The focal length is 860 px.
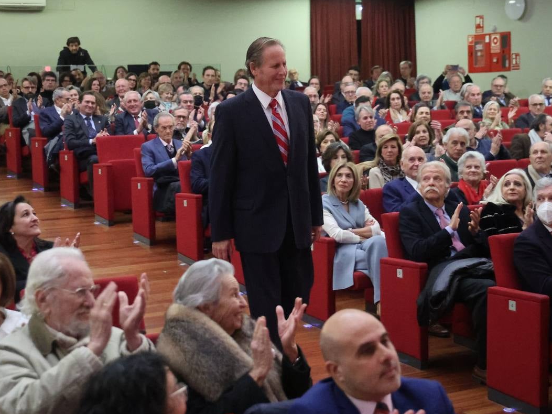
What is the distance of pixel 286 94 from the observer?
126 inches

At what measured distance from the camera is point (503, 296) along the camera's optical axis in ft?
12.2

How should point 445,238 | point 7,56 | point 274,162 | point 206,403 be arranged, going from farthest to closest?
point 7,56 > point 445,238 > point 274,162 > point 206,403

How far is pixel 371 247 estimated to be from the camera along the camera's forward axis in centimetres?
477

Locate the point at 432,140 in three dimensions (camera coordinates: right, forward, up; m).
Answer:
(1.22, 6.70, 0.52)

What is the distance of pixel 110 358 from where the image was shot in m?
2.24

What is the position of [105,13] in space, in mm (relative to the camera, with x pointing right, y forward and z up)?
(-2813, 14264, 3181)

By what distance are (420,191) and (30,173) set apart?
6.55 m

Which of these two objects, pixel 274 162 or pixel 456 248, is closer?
pixel 274 162

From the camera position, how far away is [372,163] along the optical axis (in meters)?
5.97

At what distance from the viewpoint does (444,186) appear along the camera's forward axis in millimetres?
4464

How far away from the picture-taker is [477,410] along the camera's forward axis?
370 cm

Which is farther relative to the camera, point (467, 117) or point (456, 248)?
point (467, 117)

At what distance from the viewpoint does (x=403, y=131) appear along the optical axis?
857 cm

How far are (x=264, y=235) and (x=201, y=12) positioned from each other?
482 inches

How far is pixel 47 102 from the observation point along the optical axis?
398 inches

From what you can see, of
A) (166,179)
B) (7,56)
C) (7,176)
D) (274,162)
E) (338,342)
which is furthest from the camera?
(7,56)

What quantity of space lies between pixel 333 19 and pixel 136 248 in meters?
9.83

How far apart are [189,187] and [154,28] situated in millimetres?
8839

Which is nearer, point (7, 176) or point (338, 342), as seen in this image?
point (338, 342)

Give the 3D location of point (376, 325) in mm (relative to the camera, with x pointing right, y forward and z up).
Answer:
(228, 1943, -267)

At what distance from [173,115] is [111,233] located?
136 centimetres

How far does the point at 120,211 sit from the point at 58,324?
18.0ft
